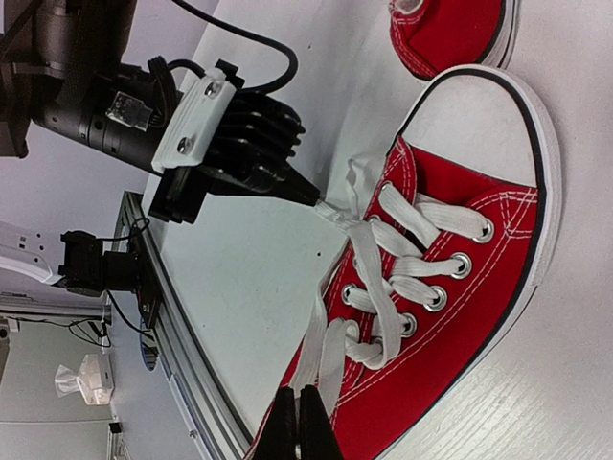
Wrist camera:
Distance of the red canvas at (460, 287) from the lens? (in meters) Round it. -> 0.11 meters
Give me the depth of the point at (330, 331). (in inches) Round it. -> 5 inches
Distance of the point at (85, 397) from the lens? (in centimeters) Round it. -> 65 centimeters
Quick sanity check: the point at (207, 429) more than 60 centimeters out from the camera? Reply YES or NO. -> NO
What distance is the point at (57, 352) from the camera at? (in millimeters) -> 1230 millimeters
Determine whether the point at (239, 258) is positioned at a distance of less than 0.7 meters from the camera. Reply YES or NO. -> YES
